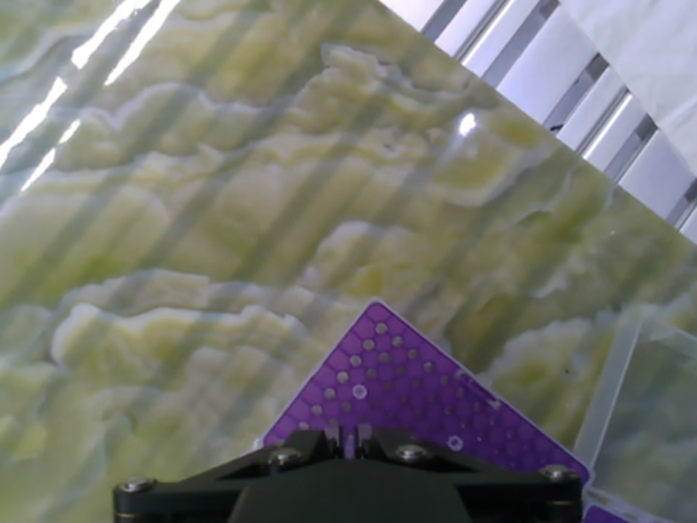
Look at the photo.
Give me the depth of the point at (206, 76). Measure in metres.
around 0.336 m
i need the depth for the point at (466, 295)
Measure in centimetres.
around 33.0 cm
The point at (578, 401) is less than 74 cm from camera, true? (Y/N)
Y
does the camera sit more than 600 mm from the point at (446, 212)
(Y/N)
N
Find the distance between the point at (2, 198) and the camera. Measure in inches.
around 13.0 in
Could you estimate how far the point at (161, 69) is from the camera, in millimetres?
around 336 mm
